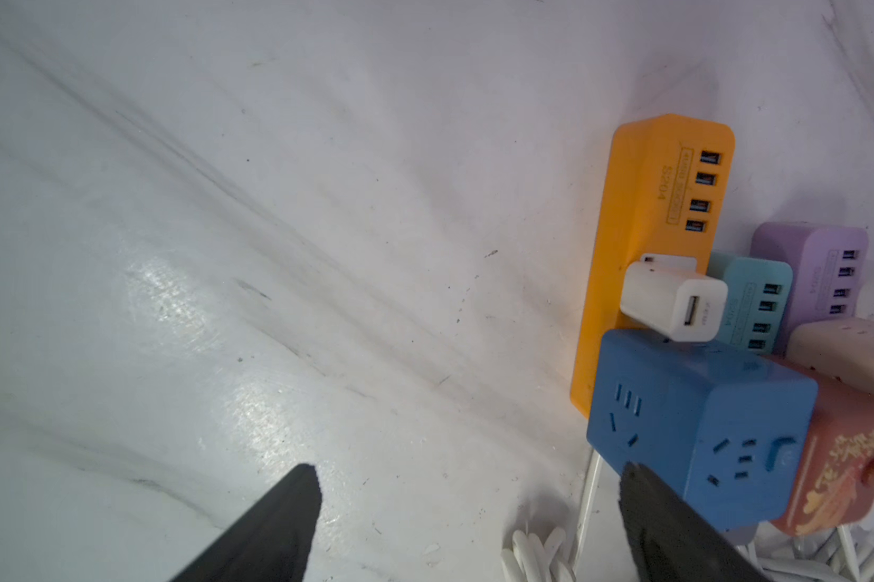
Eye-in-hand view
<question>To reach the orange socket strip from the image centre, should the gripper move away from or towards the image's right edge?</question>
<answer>towards</answer>
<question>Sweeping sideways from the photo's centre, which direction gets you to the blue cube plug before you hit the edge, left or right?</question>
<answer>right</answer>
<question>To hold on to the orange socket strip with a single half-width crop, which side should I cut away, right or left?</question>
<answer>left</answer>
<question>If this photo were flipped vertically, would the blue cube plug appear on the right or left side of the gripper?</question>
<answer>right</answer>
